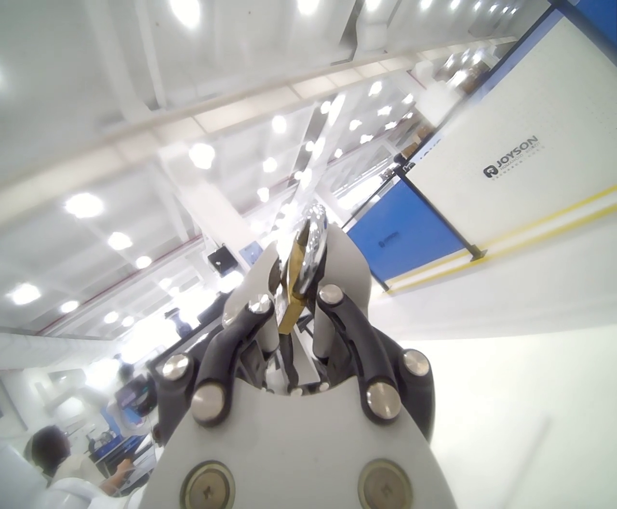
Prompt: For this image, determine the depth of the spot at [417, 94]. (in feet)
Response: 17.0

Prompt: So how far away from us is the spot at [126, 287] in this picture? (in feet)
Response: 15.2

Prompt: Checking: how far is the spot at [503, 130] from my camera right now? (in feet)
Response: 5.0

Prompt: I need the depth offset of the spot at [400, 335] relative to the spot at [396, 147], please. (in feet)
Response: -14.4

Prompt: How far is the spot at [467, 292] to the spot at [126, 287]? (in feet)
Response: 18.6

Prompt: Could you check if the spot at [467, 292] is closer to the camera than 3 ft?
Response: no

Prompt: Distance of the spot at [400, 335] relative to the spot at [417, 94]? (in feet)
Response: 18.3

